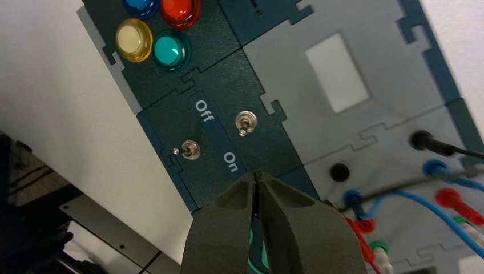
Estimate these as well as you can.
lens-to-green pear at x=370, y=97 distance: No green pear visible.
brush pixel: Not in this picture.
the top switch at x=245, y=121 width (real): 2 centimetres.
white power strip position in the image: White power strip not visible.
